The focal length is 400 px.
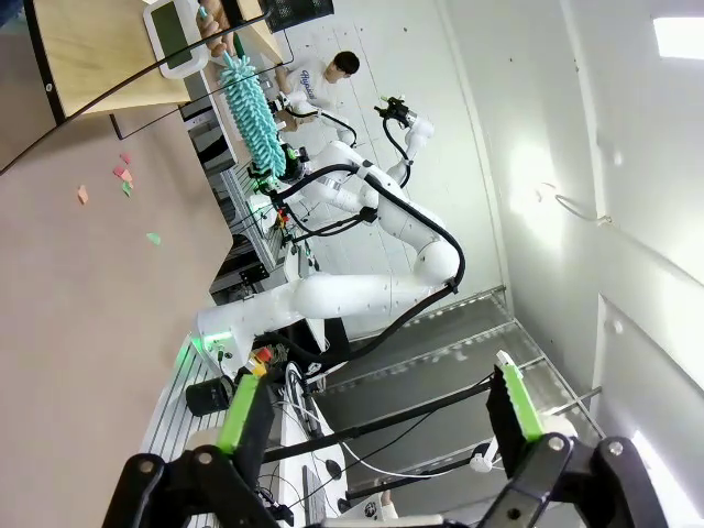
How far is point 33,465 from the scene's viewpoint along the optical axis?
0.862 feet

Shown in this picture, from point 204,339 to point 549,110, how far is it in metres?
2.418

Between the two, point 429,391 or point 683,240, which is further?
point 429,391

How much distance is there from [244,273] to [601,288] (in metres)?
2.313

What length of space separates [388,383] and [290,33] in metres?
3.381

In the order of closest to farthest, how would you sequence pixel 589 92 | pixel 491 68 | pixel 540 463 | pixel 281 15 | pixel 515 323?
pixel 540 463 → pixel 281 15 → pixel 589 92 → pixel 491 68 → pixel 515 323

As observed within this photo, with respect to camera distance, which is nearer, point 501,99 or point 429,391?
point 501,99

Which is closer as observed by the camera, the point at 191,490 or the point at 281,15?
the point at 191,490

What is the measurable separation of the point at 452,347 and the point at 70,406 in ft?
12.651

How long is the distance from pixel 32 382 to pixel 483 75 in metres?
3.481

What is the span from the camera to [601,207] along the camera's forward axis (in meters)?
2.078

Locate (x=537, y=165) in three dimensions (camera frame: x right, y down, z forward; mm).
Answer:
(1388, -786, 2721)

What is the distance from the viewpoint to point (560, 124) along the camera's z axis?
7.172ft

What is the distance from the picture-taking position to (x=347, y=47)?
3.187 meters

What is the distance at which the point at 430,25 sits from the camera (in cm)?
310.7

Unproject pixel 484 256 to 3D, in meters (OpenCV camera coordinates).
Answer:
(1.435, -0.143, 4.197)

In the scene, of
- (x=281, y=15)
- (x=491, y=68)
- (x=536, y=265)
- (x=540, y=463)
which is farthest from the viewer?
(x=536, y=265)

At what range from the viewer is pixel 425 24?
310.6cm

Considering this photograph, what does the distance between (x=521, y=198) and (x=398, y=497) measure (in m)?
2.652

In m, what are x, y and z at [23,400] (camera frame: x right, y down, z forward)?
(-0.330, 0.131, 0.286)

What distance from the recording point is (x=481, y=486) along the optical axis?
256.8 cm

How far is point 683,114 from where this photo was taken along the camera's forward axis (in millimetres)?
1176

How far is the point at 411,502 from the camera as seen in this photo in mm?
2619
